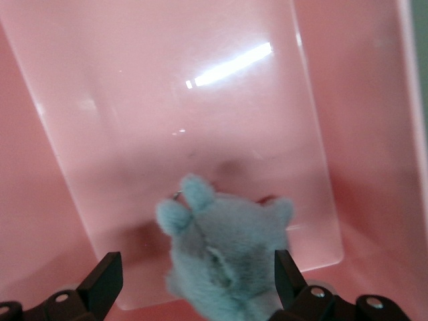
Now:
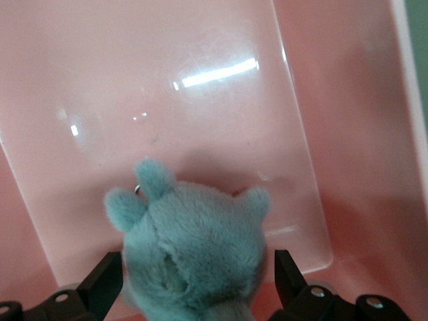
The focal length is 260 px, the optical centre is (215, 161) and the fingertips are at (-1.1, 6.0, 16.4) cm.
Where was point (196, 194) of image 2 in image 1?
[234, 206]
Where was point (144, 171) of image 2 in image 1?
[189, 186]
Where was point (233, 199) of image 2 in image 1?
[264, 209]
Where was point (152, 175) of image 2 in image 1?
[196, 189]
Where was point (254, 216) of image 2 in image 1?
[281, 223]
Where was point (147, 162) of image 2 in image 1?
[192, 178]
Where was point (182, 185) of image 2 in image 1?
[221, 197]
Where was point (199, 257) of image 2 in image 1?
[241, 259]
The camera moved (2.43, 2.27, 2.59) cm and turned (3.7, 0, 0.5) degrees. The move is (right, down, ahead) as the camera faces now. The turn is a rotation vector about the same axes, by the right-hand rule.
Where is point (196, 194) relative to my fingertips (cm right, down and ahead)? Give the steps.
In image 1: (234, 206)
Lens distortion: small
With the camera's turn undone = (234, 206) rotated by (-3.7, 0, -0.5) degrees = (235, 223)
Shift in x = 235 − 196 = 39 px
Pixels from centre = 235 − 215 = 20 px
Depth = (focal length × move right − pixels from centre × move ahead) ÷ shift = (260 × 2.43 − 20 × 2.59) ÷ 39 = (631.8 − 51.8) ÷ 39 = 580 ÷ 39 = 14.9 cm
Right of the camera = (x − centre x) × depth ÷ focal length = (196 − 215) × 14.9 ÷ 260 = -1.1 cm
Down from the camera = (y − centre y) × depth ÷ focal length = (194 − 161) × 14.9 ÷ 260 = 1.9 cm
Offset = (right, down, depth) − fingertips = (-1.1, 1.9, 14.9) − (-1.1, 6.0, 16.4) = (0.0, -4.1, -1.5) cm
Between the fingers? no
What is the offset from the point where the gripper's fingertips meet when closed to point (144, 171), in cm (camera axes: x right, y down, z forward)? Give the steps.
In image 1: (189, 186)
Lens distortion: small
With the camera's turn undone = (189, 186) rotated by (-3.7, 0, -0.5) degrees = (189, 203)
Shift in x = 189 − 144 = 45 px
Pixels from centre = 189 − 215 = -26 px
Depth = (focal length × move right − pixels from centre × move ahead) ÷ shift = (260 × 2.43 − (-26) × 2.59) ÷ 45 = (631.8 − (-67.34)) ÷ 45 = 699.14 ÷ 45 = 15.5 cm
Right of the camera = (x − centre x) × depth ÷ focal length = (144 − 215) × 15.5 ÷ 260 = -4.2 cm
Down from the camera = (y − centre y) × depth ÷ focal length = (171 − 161) × 15.5 ÷ 260 = 0.6 cm
Offset = (right, down, depth) − fingertips = (-4.2, 0.6, 15.5) − (-1.1, 6.0, 16.4) = (-3.1, -5.4, -0.9) cm
Between the fingers? no
